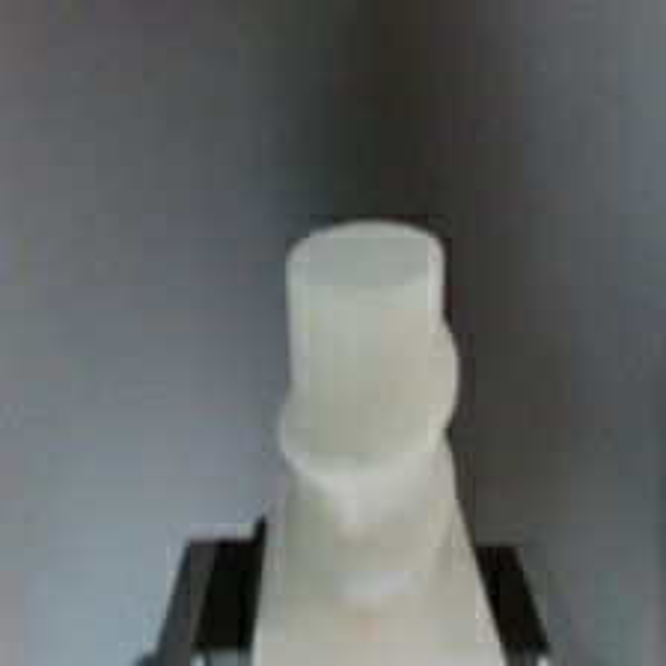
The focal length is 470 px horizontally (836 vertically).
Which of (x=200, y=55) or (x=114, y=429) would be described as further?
(x=114, y=429)

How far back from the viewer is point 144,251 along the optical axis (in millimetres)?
109

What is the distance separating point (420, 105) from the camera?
9.8 centimetres

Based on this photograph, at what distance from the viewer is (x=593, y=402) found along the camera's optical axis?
0.110m

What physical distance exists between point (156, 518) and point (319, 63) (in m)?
0.081

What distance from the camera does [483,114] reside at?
97mm

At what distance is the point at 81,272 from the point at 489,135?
0.309 feet

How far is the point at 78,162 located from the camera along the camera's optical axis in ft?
0.345

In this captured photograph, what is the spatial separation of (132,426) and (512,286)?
3.74 inches

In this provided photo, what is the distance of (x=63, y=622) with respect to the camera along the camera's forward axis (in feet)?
0.453

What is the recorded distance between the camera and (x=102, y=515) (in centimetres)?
12.8

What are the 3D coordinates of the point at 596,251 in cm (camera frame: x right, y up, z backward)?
(5.6, 0.9, -10.2)

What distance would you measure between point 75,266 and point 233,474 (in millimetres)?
47

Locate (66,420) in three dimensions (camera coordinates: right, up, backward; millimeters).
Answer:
(-70, -13, -122)

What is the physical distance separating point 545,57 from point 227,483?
9.3 cm

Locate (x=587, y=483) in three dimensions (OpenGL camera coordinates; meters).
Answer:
(0.061, -0.021, -0.115)

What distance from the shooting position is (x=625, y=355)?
10.7 cm

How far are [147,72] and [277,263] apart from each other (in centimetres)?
3.5

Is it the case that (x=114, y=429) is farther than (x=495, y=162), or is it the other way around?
(x=114, y=429)

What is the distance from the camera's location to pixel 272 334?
112 millimetres
